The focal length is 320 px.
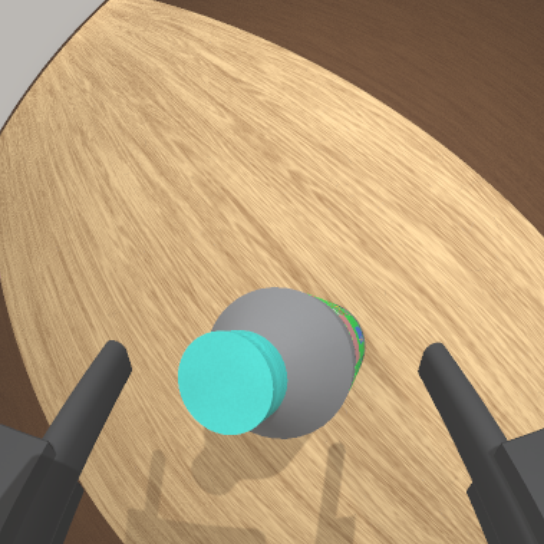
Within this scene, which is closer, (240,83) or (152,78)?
(240,83)

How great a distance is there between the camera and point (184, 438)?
24.1 centimetres

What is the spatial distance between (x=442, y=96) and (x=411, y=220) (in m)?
1.31

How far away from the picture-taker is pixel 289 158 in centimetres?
24.6

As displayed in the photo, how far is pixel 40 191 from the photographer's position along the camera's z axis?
0.38 meters

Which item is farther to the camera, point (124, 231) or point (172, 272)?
point (124, 231)

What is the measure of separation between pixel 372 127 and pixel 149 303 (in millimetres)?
242

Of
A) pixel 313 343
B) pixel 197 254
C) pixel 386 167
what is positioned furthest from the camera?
pixel 197 254

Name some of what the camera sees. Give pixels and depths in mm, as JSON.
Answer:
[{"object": "bottle", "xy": [256, 373], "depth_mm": 81}]

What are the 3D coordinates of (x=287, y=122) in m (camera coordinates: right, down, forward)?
(0.013, -0.128, 0.252)

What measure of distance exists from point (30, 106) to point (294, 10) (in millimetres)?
1675

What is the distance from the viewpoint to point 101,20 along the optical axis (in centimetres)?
44.8

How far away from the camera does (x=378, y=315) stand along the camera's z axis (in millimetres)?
206

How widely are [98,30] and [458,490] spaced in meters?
0.84

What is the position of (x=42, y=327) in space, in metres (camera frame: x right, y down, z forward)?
(-0.294, 0.073, 0.329)

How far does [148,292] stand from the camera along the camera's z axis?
10.75 inches

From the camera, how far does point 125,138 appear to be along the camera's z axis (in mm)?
322

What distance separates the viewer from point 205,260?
257 millimetres
